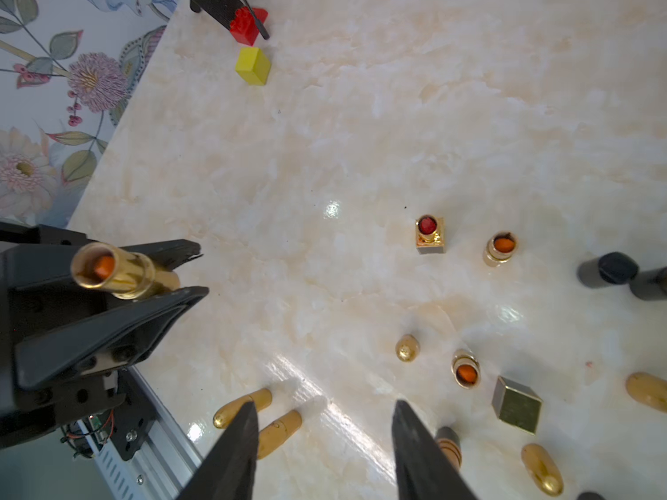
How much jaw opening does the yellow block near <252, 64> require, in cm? About 4.0 cm, judging by the image.
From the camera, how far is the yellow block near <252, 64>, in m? Roughly 0.368 m.
